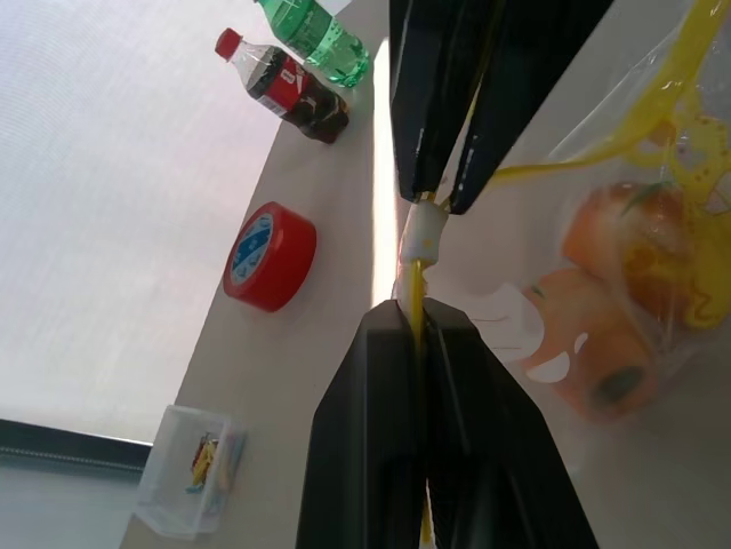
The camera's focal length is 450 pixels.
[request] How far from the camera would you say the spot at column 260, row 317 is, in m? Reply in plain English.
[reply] Looks like 0.503 metres.
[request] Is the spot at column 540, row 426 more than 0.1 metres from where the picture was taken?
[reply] No.
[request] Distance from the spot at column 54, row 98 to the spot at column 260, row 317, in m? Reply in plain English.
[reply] About 0.516 metres.
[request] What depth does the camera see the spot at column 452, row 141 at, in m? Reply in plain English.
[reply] Roughly 0.081 metres.
